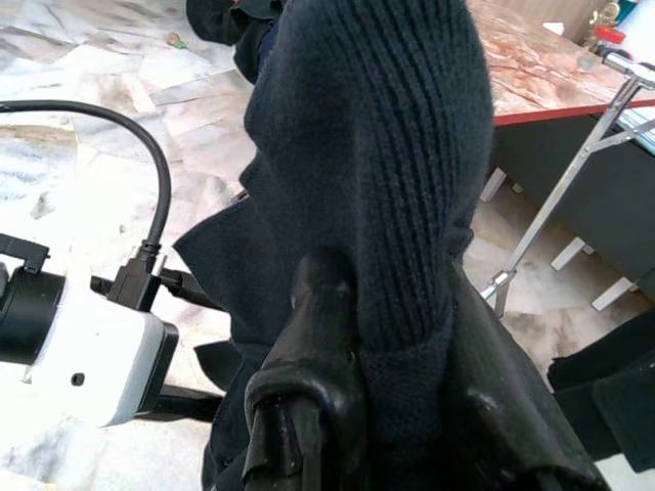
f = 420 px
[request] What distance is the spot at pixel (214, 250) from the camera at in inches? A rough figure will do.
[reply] 6 in
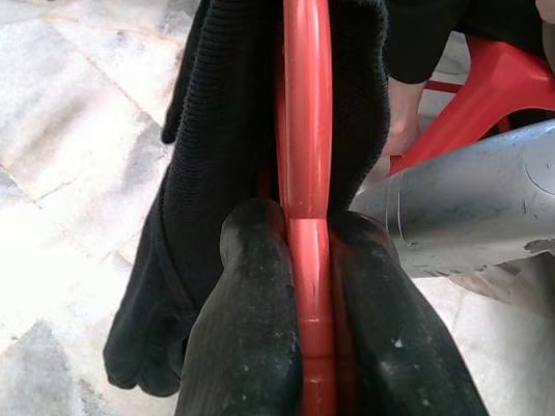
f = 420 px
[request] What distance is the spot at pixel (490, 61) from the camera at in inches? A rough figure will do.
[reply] 28 in
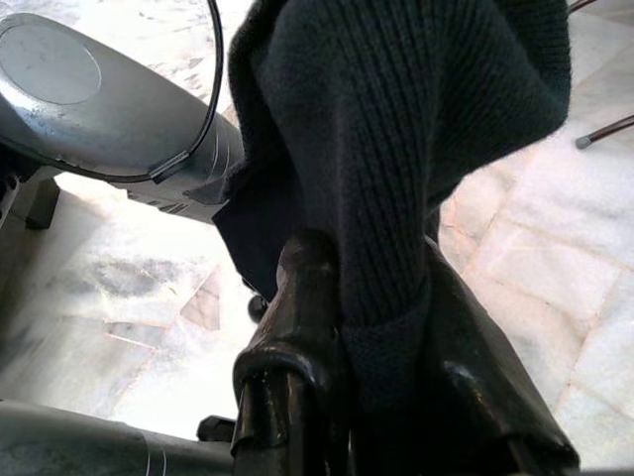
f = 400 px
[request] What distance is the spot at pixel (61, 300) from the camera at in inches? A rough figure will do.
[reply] 36 in
